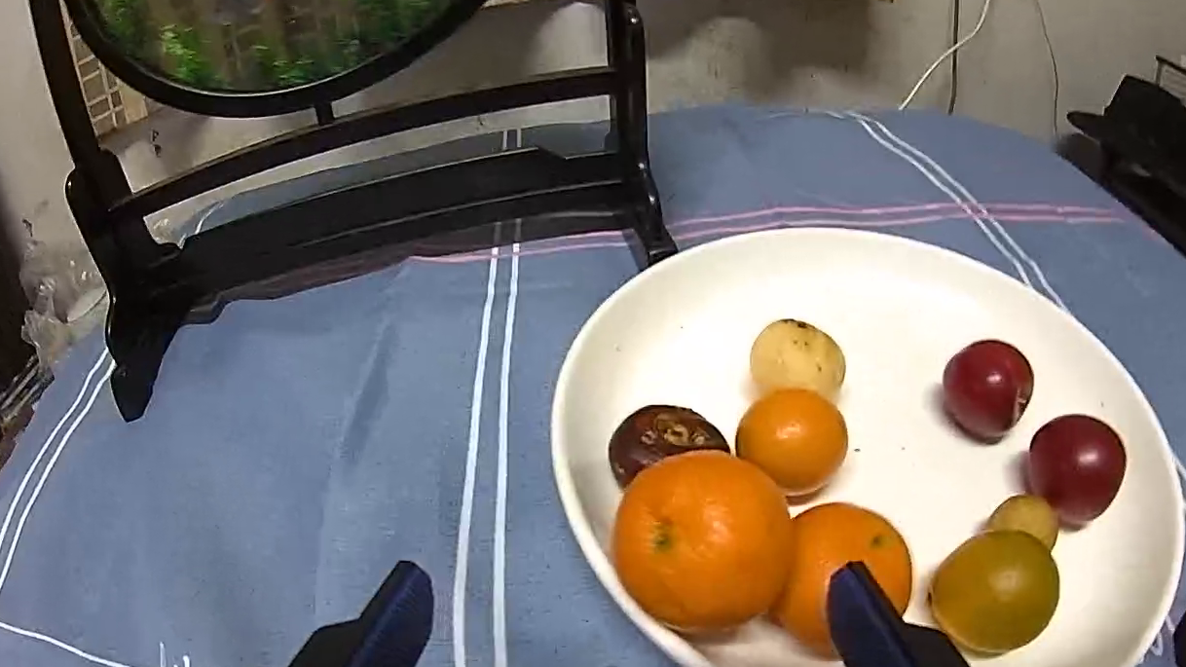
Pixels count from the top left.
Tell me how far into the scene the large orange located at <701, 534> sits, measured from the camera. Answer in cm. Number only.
13.1

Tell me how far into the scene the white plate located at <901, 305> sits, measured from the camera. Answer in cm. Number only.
27.1

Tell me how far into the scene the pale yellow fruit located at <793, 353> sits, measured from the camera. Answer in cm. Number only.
21.4

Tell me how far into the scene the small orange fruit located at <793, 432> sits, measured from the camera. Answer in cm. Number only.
18.7

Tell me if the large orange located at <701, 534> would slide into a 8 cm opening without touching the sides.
yes

